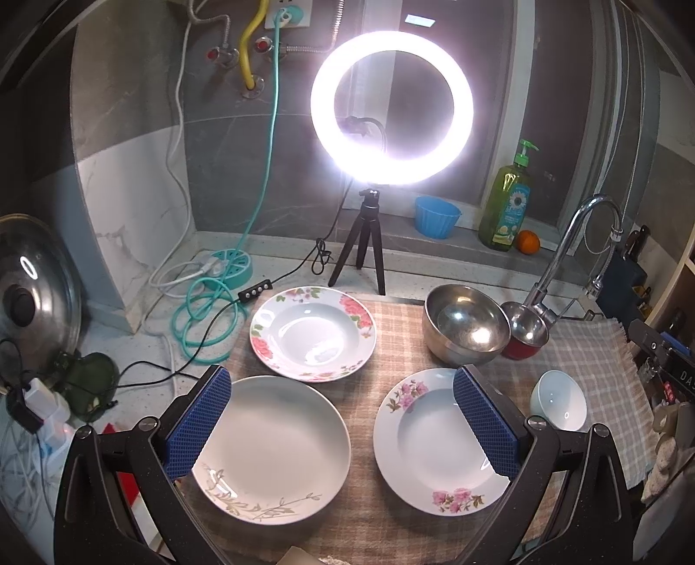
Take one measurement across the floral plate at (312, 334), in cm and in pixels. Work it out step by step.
Real span ≈ 17.5 cm
Opposite edges: (250, 334), (375, 334)
Apparent span = 375 − 250 = 125 px
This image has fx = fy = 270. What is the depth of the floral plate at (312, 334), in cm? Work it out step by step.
Depth = focal length × real span / apparent span = 270 × 17.5 / 125 = 37.8 cm
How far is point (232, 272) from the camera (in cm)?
50.3
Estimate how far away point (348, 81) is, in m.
0.37
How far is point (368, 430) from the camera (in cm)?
28.4
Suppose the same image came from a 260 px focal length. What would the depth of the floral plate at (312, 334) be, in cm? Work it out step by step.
Depth = focal length × real span / apparent span = 260 × 17.5 / 125 = 36.4 cm
